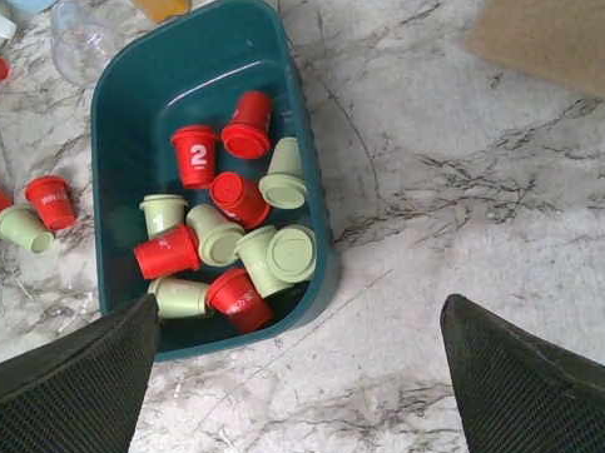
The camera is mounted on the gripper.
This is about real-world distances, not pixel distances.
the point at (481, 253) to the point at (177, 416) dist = 0.246 m.
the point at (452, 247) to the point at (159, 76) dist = 0.270 m.
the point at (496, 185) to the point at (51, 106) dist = 0.433 m.
